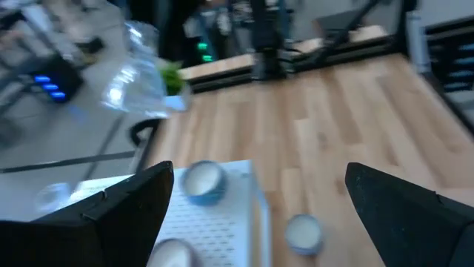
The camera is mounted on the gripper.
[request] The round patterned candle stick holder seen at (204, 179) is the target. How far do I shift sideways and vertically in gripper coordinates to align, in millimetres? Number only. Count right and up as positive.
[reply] [-56, -109]
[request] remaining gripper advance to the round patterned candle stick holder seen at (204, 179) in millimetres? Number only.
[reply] 185
